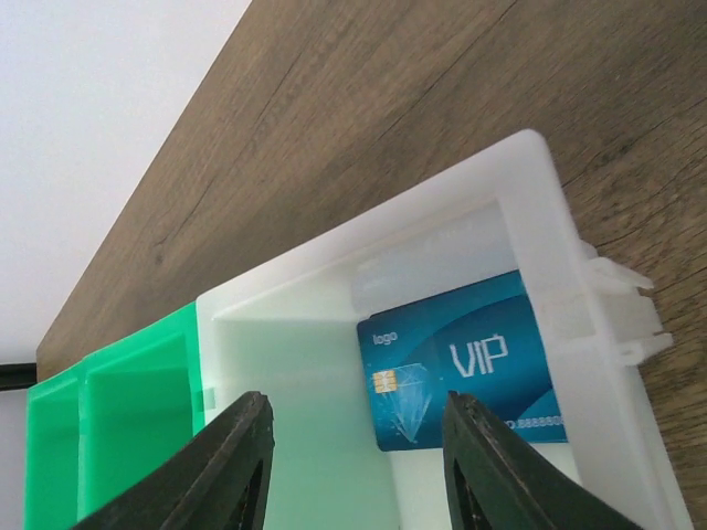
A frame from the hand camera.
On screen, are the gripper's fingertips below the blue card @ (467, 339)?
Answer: yes
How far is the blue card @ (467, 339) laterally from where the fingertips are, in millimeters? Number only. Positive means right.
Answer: +39
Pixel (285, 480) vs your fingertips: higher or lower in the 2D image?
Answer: lower
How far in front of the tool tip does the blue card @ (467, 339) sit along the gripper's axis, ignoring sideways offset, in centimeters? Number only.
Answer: 5.8
